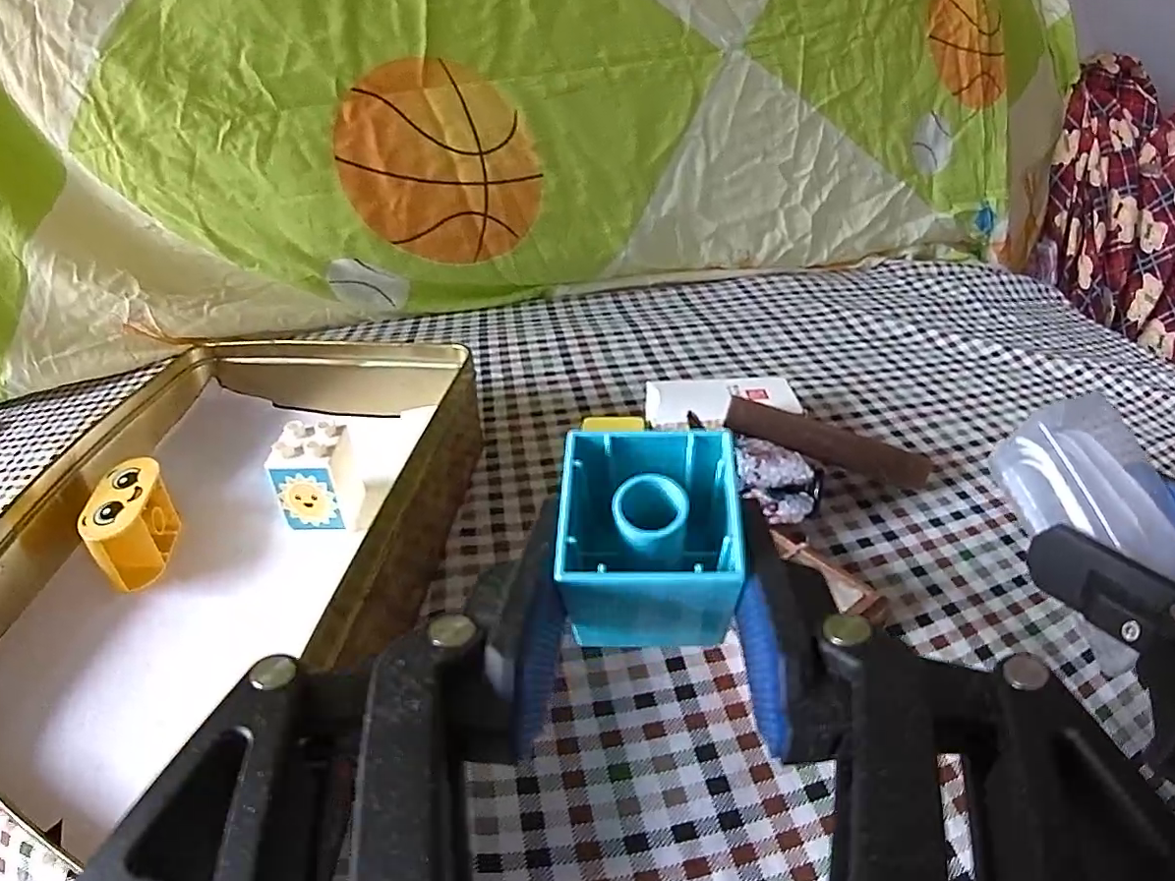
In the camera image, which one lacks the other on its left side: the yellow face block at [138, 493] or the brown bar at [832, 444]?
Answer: The yellow face block.
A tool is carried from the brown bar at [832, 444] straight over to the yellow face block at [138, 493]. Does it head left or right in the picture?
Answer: Left.
